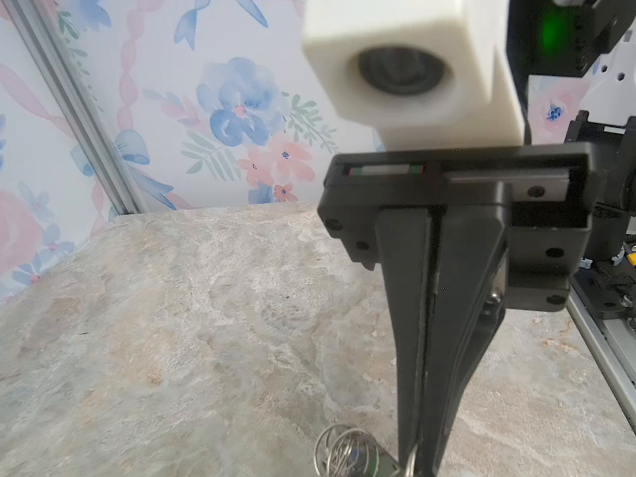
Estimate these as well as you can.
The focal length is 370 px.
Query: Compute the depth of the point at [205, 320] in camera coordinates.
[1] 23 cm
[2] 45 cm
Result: 2
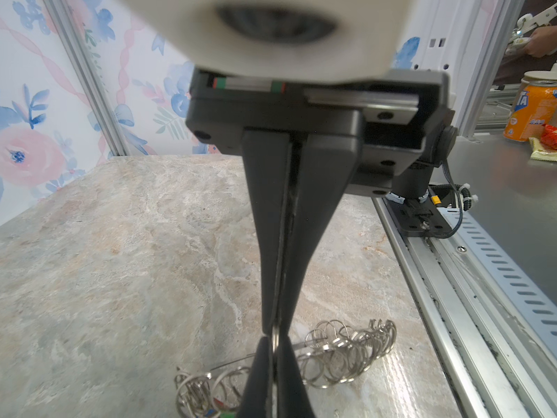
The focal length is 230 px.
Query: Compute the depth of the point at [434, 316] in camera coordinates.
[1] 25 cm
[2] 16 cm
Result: 1
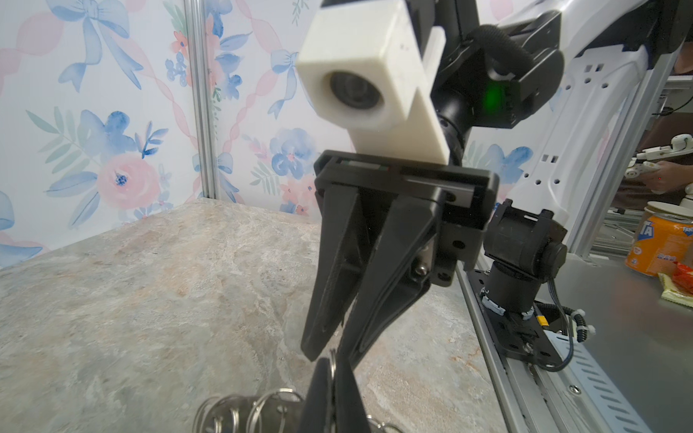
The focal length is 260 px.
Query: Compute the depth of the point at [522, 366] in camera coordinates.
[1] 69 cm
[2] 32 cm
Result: 2
